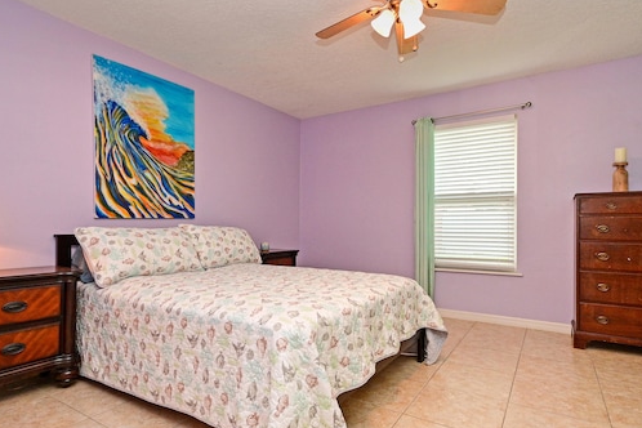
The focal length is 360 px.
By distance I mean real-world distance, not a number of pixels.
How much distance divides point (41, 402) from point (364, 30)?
3189 millimetres

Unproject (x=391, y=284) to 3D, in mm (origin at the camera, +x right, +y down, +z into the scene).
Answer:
(459, 461, 2331)

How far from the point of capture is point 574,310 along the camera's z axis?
3.35 metres

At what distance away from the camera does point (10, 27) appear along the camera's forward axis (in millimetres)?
2344

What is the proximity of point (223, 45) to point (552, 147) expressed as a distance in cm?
313

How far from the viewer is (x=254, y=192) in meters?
4.22

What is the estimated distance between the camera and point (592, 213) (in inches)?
114

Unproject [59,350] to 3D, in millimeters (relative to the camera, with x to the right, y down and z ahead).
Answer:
(-1606, 838, 2167)

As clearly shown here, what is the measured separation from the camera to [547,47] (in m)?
2.97

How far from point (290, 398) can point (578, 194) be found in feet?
9.62

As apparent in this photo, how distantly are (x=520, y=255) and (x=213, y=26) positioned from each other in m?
3.44

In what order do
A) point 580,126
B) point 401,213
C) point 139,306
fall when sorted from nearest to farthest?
point 139,306 → point 580,126 → point 401,213

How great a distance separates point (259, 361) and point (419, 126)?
10.8 feet

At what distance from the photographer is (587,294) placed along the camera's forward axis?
9.51 feet

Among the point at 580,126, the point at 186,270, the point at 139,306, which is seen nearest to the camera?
the point at 139,306

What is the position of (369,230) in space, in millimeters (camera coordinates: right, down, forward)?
(599, 204, 4450)

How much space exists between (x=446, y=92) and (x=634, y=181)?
1.90 meters

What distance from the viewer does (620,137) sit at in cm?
318

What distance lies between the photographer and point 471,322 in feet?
12.1

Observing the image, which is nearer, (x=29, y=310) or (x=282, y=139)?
(x=29, y=310)

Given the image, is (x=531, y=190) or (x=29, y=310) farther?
(x=531, y=190)

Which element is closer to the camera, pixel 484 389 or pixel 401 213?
pixel 484 389

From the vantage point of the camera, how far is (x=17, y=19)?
237 cm
